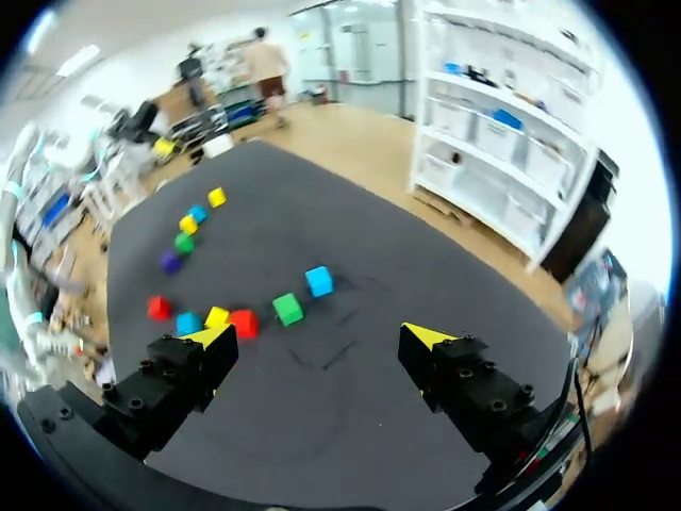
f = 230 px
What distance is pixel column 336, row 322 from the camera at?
Pixel column 336, row 322 has a depth from the camera of 306 mm.

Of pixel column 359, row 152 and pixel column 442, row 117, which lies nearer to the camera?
Between pixel column 442, row 117 and pixel column 359, row 152, the nearer to the camera turns out to be pixel column 442, row 117.

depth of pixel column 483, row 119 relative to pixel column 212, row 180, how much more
Depth-wise, pixel column 483, row 119 exceeds pixel column 212, row 180 by 276 mm.

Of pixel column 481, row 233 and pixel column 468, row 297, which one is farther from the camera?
Comparing pixel column 481, row 233 and pixel column 468, row 297, the more distant object is pixel column 481, row 233.

